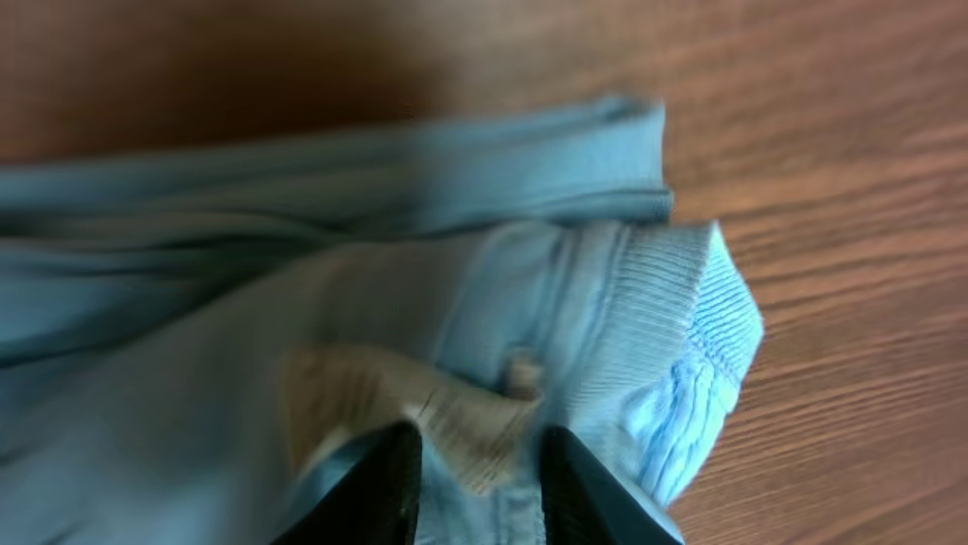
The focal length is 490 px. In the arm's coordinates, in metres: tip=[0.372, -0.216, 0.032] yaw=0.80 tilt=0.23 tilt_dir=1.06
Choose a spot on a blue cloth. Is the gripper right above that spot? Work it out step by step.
Blue cloth: pixel (456, 242)
Spot straight below the gripper: (468, 405)
Offset right in the picture ~ 0.001 m
Offset up in the picture ~ 0.030 m
Picture right, in the arm's axes = (cos(yaw), sin(yaw)) = (cos(0.80), sin(0.80)) = (0.697, 0.717)
Picture up, in the arm's axes = (-sin(yaw), cos(yaw)) = (-0.717, 0.697)
Move = offset right * picture right + offset up * picture up = 0.001 * (0.697, 0.717) + 0.030 * (-0.717, 0.697) = (-0.021, 0.022) m
Target = tip + move = (0.372, -0.216) + (-0.021, 0.022) = (0.351, -0.194) m
Distance to move = sqrt((-0.021)**2 + 0.022**2) = 0.030 m
Lined up (within 0.02 m)? 0.030 >= 0.02, so no
